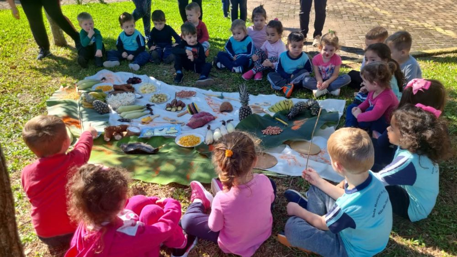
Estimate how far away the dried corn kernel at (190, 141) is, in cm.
408.6
